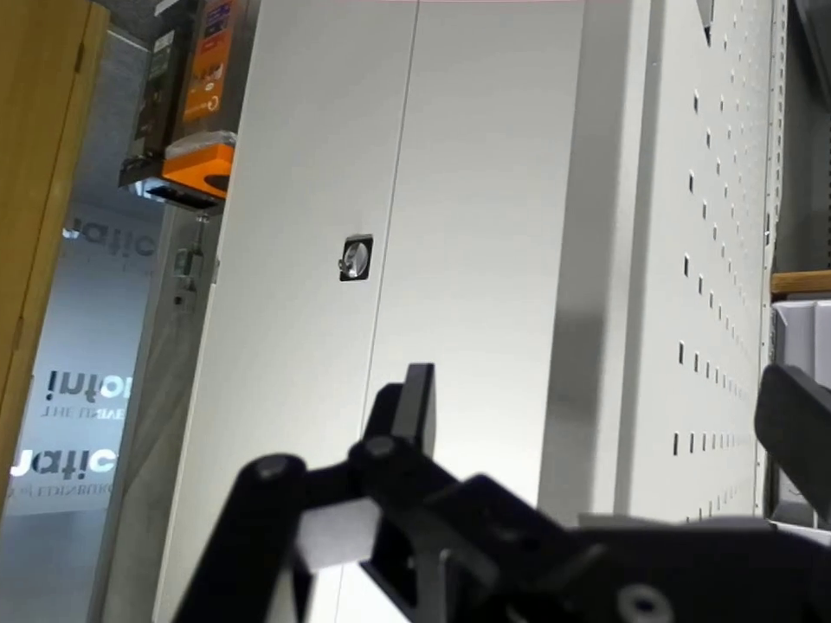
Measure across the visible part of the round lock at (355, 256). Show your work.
Real size ~ 9.7 cm
Endpoints: (352, 281), (358, 234)
Size in the image = sqrt((358 - 352)**2 + (281 - 234)**2) = 47 px
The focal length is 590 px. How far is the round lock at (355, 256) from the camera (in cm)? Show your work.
Distance = focal length * real size / size in the image = 590 * 9.7 / 47 = 121.8 cm
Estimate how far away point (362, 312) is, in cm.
116.7
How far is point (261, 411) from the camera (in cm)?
130.6
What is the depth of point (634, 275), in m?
0.198
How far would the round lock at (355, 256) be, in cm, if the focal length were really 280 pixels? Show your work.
Distance = focal length * real size / size in the image = 280 * 9.7 / 47 = 57.8 cm
